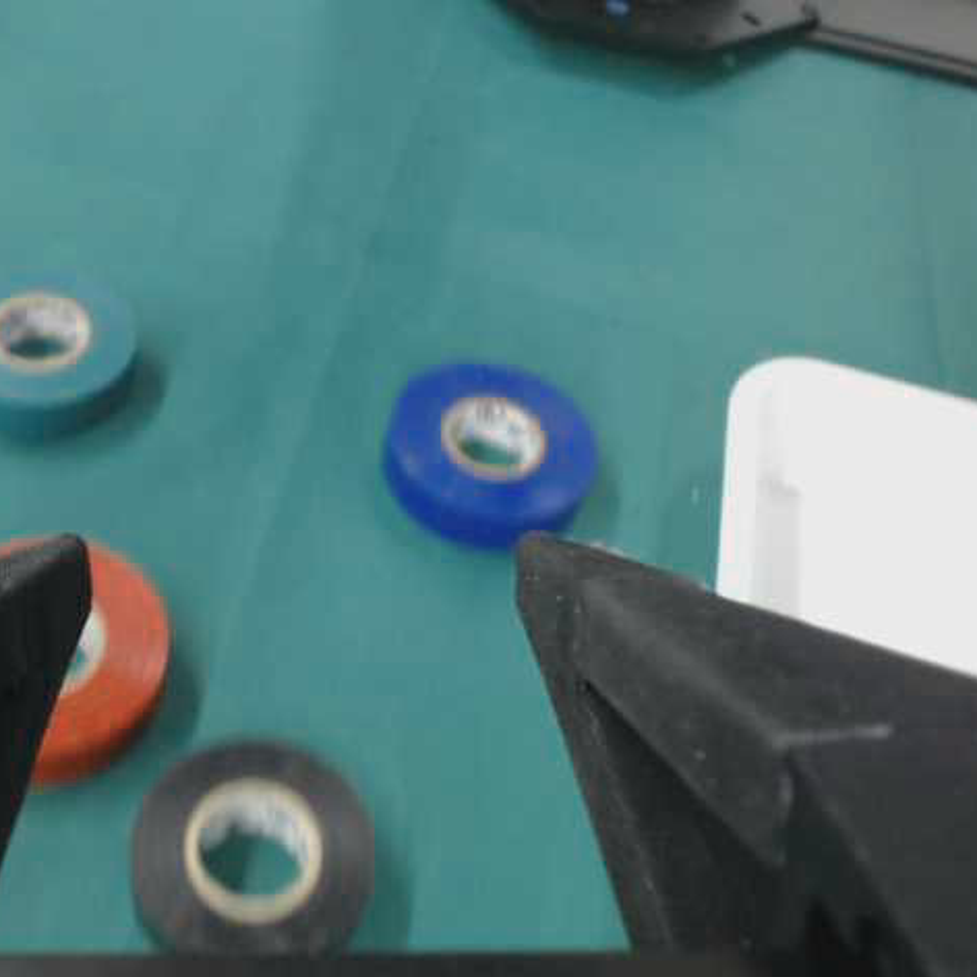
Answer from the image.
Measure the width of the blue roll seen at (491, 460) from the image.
Width-wise, the blue roll seen at (491, 460) comes in at 7.3 centimeters.

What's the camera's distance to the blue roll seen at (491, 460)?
From where the picture was taken, the blue roll seen at (491, 460) is about 47.2 centimeters away.

